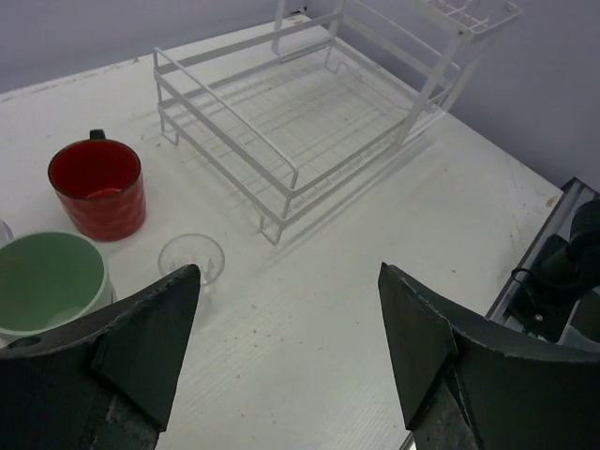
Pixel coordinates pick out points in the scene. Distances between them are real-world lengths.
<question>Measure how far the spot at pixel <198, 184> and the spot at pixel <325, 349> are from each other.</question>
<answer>0.278 meters or so.</answer>
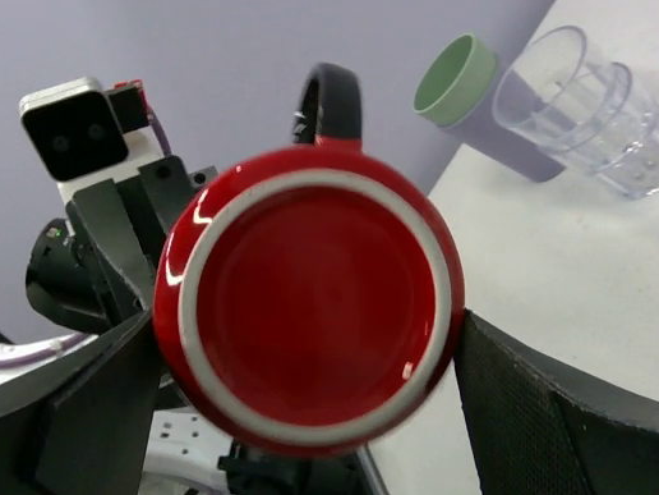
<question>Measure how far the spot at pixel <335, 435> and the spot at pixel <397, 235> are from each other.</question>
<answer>0.051 meters or so.</answer>
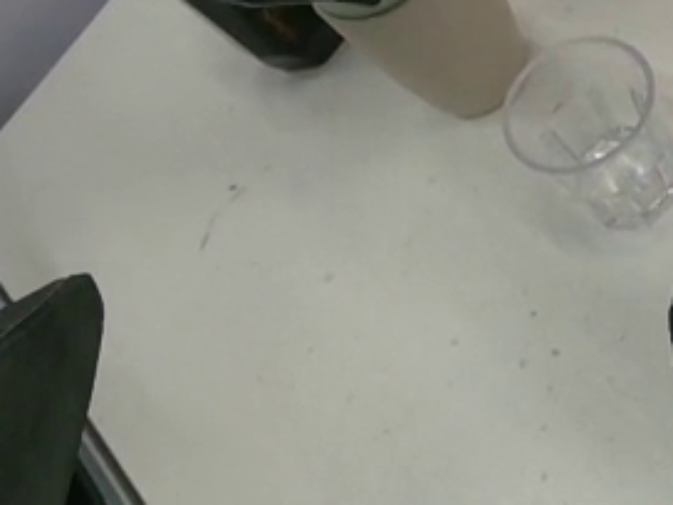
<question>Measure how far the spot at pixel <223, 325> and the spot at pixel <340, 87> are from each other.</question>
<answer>0.150 meters or so.</answer>
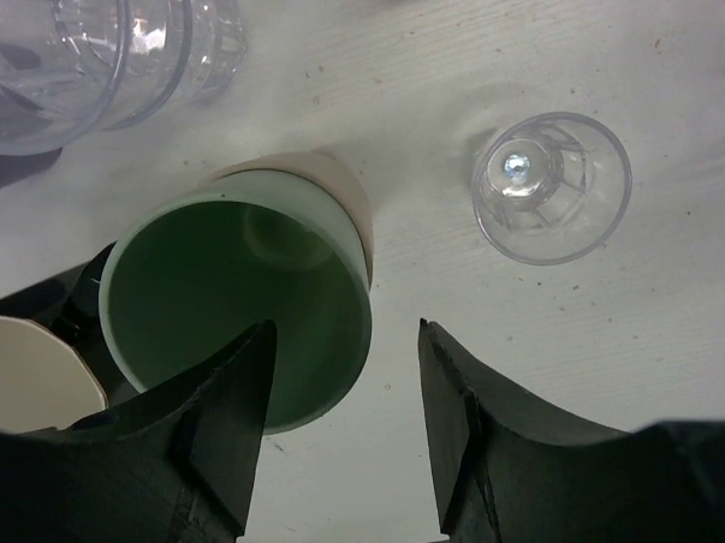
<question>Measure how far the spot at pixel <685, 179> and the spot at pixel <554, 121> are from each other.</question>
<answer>0.080 meters or so.</answer>
